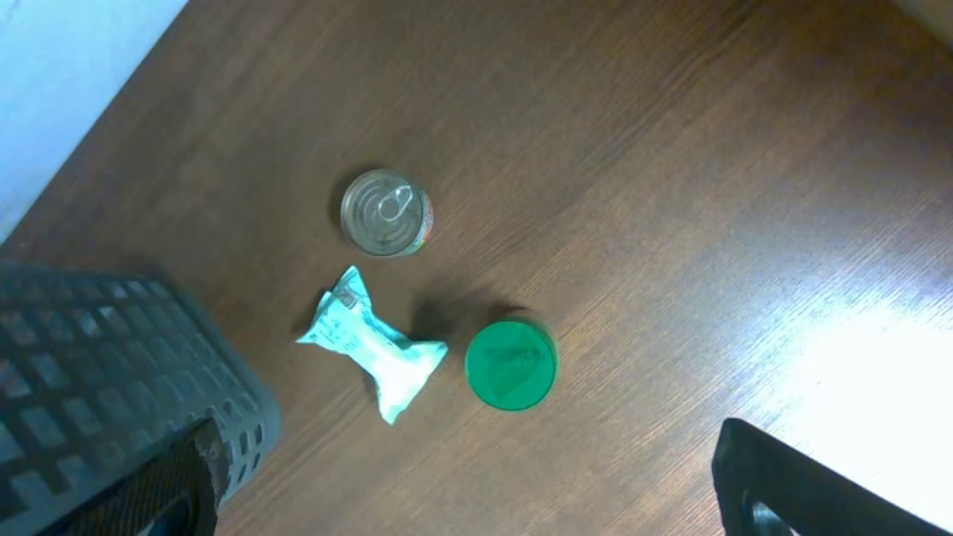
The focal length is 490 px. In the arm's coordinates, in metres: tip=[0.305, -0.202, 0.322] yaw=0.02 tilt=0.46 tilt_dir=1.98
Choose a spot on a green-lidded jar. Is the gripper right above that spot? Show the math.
Green-lidded jar: pixel (511, 352)
Spot straight below the gripper: (543, 306)
Offset right in the picture ≈ -0.020 m
Offset up in the picture ≈ -0.027 m
Picture right, in the arm's axes = (cos(yaw), sin(yaw)) = (cos(0.02), sin(0.02)) = (1.000, 0.020)
Picture up, in the arm's axes = (-sin(yaw), cos(yaw)) = (-0.020, 1.000)
Move = offset right × picture right + offset up × picture up = -0.020 × (1.000, 0.020) + (-0.027) × (-0.020, 1.000) = (-0.019, -0.027) m
Target = tip + move = (0.305, -0.202) + (-0.019, -0.027) = (0.286, -0.229) m
Length of the move = √((-0.019)² + (-0.027)²) = 0.033 m
Lined up (within 0.02 m)? 0.033 ≥ 0.02, so no
